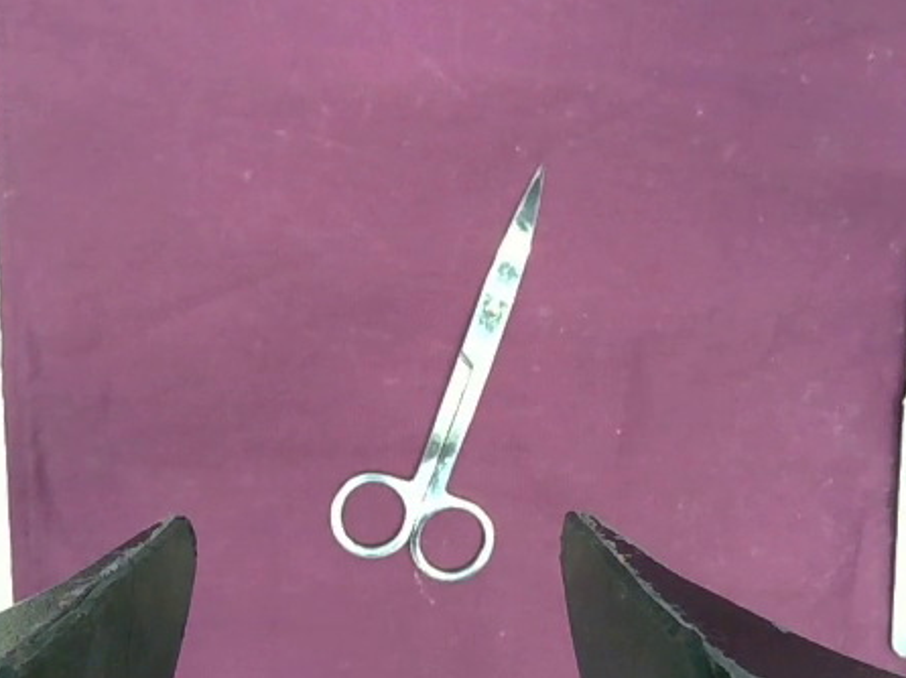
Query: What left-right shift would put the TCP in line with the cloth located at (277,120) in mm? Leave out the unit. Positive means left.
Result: 35
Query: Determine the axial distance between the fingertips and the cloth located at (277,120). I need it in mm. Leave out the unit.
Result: 142
